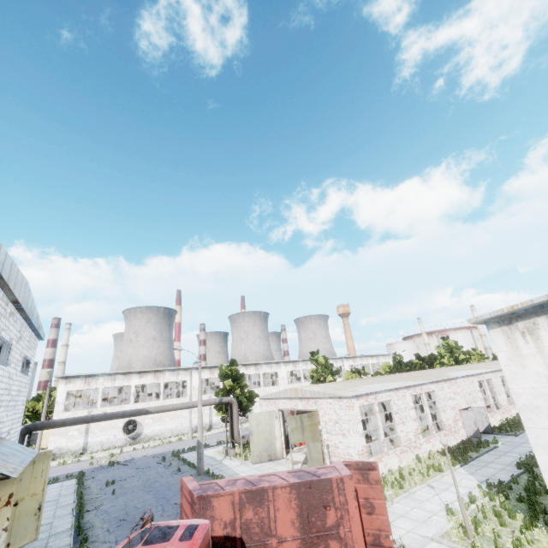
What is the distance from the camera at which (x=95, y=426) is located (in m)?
36.9

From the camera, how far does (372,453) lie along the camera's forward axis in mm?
19688

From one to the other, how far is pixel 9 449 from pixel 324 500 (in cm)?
1347

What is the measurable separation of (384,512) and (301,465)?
13.1 metres

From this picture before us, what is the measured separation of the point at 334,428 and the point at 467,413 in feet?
45.6

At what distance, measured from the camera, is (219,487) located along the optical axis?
9992 millimetres

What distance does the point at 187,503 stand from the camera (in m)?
10.4

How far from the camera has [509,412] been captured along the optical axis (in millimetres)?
30000

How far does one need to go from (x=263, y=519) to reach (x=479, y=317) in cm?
1124

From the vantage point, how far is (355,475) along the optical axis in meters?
11.1

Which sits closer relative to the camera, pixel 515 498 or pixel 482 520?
pixel 482 520

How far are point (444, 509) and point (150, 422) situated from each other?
129 ft

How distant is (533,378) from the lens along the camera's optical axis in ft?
33.7

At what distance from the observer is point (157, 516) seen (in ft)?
51.3

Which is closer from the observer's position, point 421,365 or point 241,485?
point 241,485

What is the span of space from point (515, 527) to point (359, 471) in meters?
6.78

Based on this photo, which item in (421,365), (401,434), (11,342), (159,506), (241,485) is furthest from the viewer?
(421,365)

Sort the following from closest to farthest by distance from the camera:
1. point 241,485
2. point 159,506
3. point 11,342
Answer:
1. point 241,485
2. point 11,342
3. point 159,506

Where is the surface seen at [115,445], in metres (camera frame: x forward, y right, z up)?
(37.31, -21.63, -23.38)

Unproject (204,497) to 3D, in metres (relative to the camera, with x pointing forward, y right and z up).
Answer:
(9.36, -2.38, -7.62)

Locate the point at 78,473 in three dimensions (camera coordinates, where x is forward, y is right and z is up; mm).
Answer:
(25594, -18276, -18595)

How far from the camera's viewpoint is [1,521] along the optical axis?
1003cm
